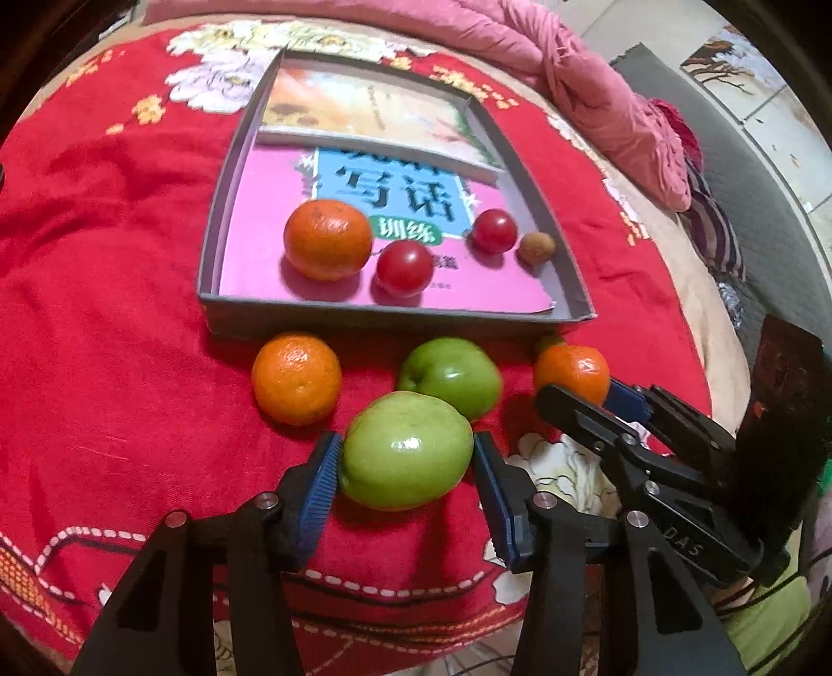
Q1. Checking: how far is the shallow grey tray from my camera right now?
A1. Approximately 11.2 cm.

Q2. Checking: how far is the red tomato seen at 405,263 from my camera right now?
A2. Approximately 14.8 cm.

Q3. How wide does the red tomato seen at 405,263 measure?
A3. Approximately 2.7 cm.

